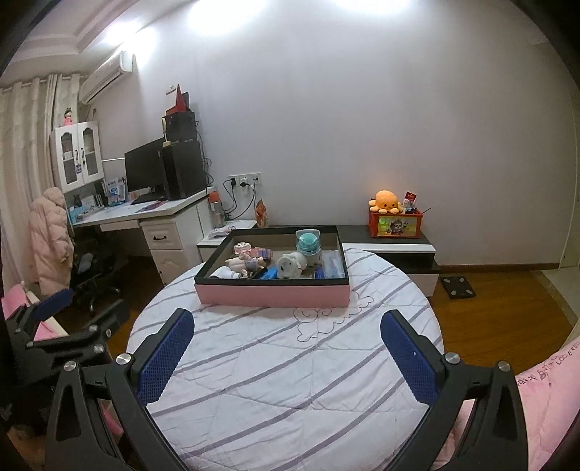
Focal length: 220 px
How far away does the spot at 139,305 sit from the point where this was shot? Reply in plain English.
In this image, the depth of the spot at 139,305 is roughly 1484 mm.
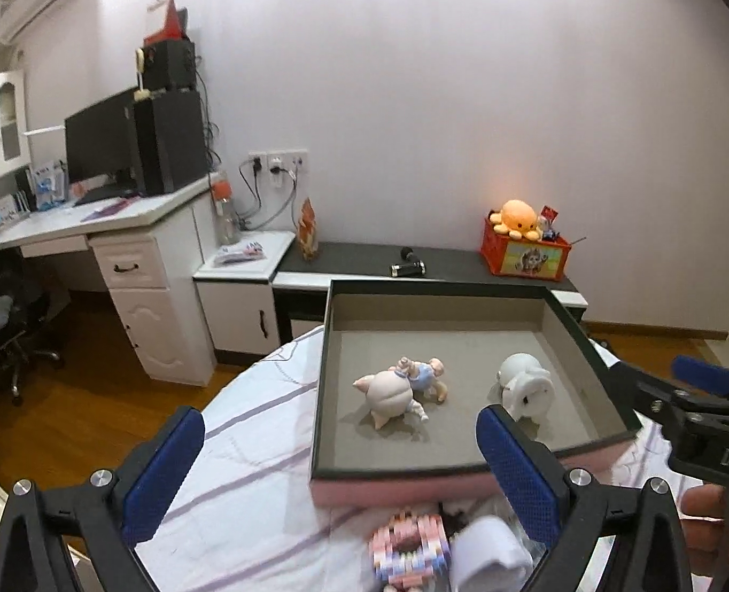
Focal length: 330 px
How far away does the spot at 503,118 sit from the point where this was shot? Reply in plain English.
In this image, the depth of the spot at 503,118 is roughly 1069 mm.
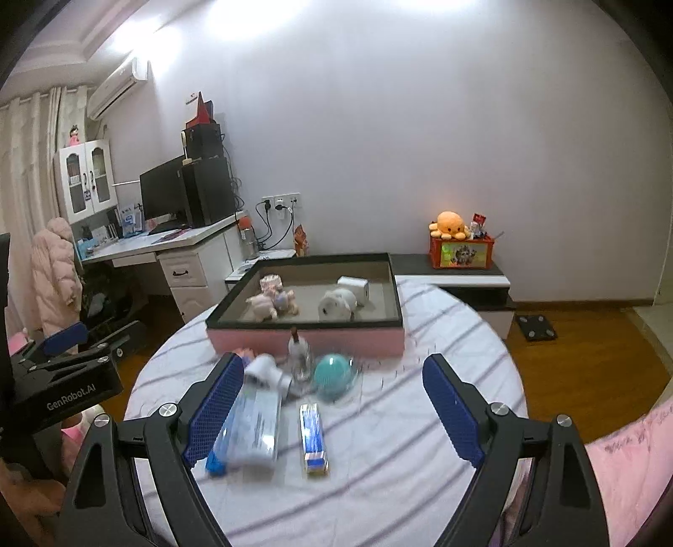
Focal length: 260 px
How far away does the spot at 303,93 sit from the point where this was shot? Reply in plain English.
In this image, the depth of the spot at 303,93 is roughly 1123 mm.
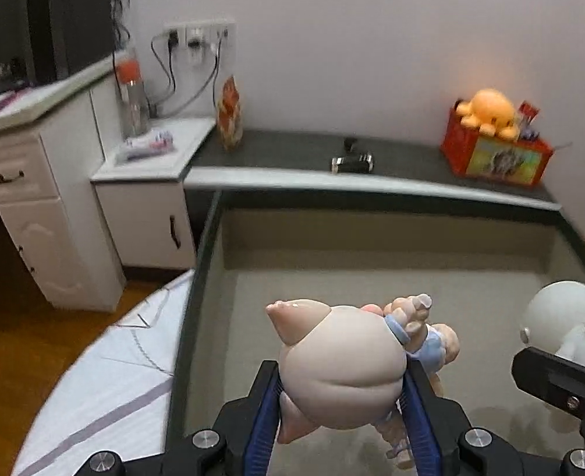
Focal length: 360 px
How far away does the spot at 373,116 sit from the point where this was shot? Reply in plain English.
In this image, the depth of the spot at 373,116 is roughly 1151 mm.
